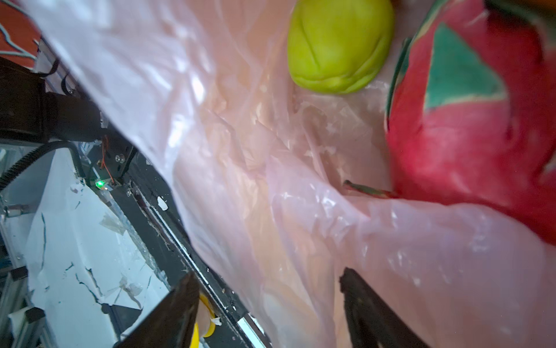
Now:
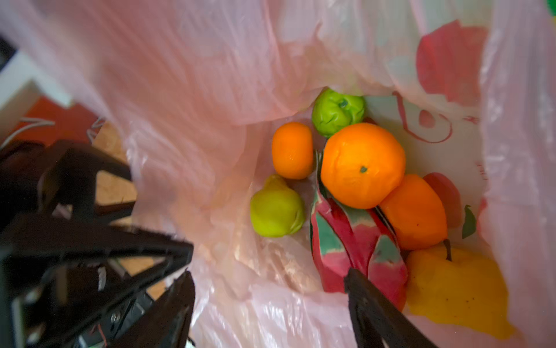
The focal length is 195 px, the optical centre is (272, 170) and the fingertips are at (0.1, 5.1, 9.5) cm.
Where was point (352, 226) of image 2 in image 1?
[546, 47]
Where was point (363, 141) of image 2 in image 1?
out of view
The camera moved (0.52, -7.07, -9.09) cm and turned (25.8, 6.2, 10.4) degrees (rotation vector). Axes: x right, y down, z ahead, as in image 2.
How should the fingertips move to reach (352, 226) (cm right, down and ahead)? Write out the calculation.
Match in image 1: (546, 47)
Lens distortion: small
With the camera's turn undone = (546, 47) rotated by (-25.8, -6.2, -10.4) degrees = (442, 123)
Shift in y = 123 - 226 = -103 px
Pixels from centre = 123 - 170 = -47 px
Depth = (focal length × move down - pixels from centre × move ahead) / shift = (195 × (-7.07) - (-47) × (-9.09)) / (-103) = (-1378.65 - 427.23) / (-103) = -1805.88 / (-103) = 17.5 cm
Right of the camera ≈ 7.2 cm
Down from the camera ≈ 4.7 cm
From the fingertips = (right, down, depth) - fingertips = (7.2, 4.7, 17.5) - (0.1, 5.1, 9.5) = (7.1, -0.4, 8.0) cm
Between the fingers? no
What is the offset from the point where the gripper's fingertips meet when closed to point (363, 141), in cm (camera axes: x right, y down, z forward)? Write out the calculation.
Match in image 1: out of view, so can't triangulate
Estimated depth ≈ 17.8 cm
Right of the camera = (x - centre x) × depth / focal length = (363 - 272) × 17.8 / 195 = 8.3 cm
Down from the camera = (y - centre y) × depth / focal length = (141 - 170) × 17.8 / 195 = -2.6 cm
From the fingertips = (right, down, depth) - fingertips = (8.3, -2.6, 17.8) - (0.1, 5.1, 9.5) = (8.2, -7.7, 8.3) cm
Between the fingers? no
